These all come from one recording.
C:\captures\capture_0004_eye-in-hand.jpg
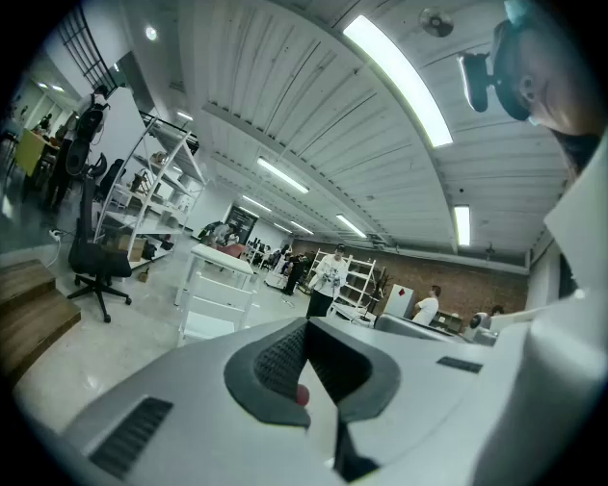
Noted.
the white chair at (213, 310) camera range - 2.5 ft
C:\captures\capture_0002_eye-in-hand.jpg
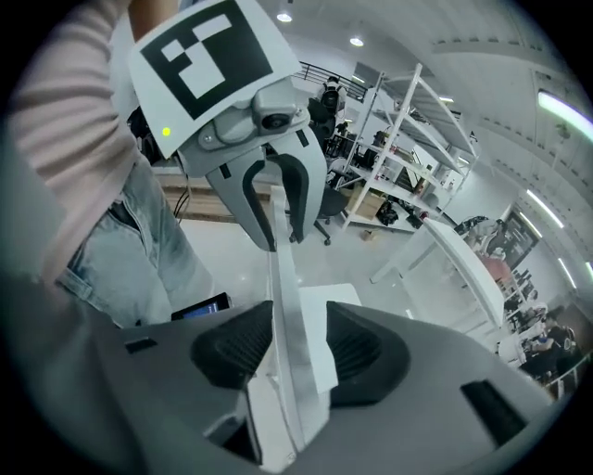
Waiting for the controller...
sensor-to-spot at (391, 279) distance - 4.4 ft
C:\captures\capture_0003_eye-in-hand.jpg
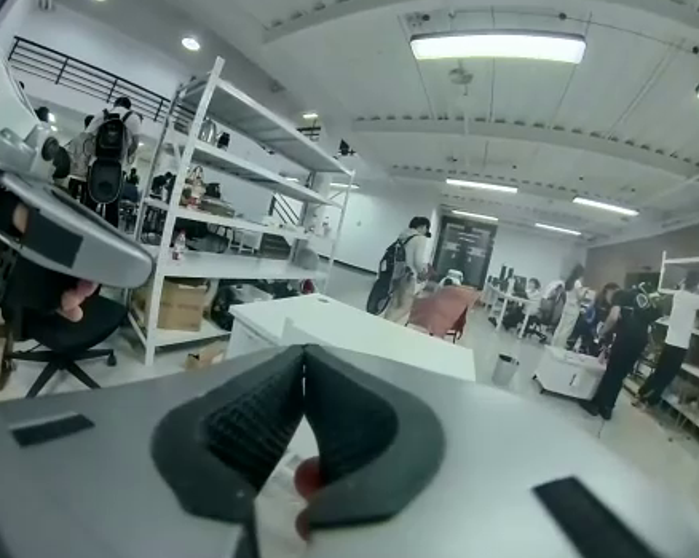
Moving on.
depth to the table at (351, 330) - 3.2 ft
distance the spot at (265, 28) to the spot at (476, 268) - 19.2 ft
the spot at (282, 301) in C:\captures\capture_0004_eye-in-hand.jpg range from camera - 11.8 ft
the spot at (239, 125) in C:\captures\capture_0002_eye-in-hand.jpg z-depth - 0.3 ft
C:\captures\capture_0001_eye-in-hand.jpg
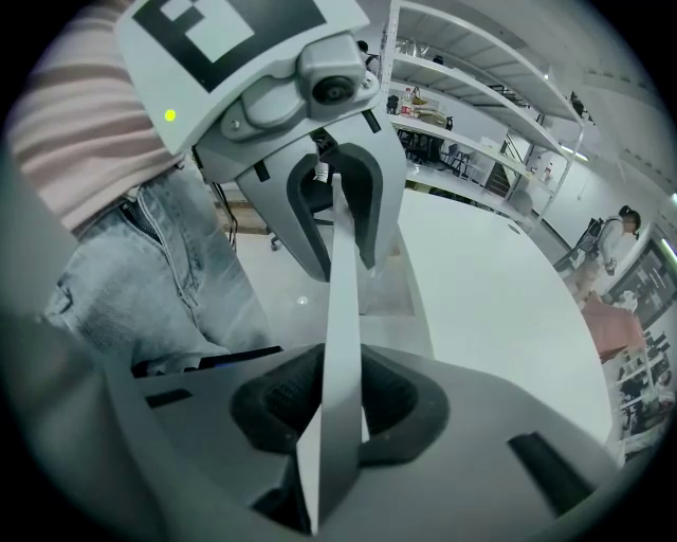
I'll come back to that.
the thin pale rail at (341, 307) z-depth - 0.3 ft
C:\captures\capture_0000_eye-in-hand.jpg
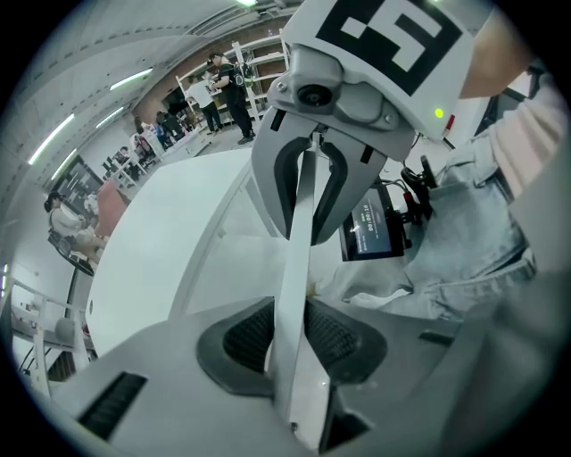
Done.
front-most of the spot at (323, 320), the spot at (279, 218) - The spot at (323, 320)
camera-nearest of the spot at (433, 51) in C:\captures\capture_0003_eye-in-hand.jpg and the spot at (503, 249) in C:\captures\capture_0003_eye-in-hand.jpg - The spot at (433, 51) in C:\captures\capture_0003_eye-in-hand.jpg
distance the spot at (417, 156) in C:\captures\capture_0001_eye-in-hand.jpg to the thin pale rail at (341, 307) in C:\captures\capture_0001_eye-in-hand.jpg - 11.4 ft
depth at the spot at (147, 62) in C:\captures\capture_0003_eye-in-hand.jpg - 11.1 ft
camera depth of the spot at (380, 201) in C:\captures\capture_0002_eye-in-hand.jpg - 5.3 ft
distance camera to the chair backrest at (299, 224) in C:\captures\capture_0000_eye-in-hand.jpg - 0.4 ft
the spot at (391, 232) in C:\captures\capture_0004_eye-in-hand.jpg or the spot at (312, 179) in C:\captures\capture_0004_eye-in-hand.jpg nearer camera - The spot at (312, 179) in C:\captures\capture_0004_eye-in-hand.jpg
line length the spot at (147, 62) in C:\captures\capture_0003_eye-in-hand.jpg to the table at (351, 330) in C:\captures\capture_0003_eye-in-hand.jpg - 27.8 ft
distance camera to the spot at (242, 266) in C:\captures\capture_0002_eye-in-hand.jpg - 3.5 ft
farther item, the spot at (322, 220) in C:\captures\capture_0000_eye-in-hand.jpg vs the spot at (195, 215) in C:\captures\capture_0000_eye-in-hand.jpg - The spot at (195, 215) in C:\captures\capture_0000_eye-in-hand.jpg
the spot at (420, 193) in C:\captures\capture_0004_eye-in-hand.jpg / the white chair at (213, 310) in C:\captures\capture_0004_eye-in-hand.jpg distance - 10.6 ft
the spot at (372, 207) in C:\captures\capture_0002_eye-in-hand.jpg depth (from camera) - 5.5 ft
